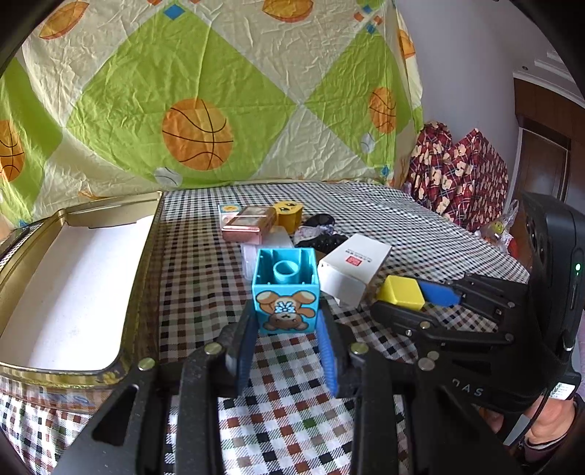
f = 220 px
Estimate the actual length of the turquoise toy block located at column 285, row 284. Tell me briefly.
I'd say 47 mm.
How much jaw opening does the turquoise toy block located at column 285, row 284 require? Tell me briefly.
Close to 31 mm.
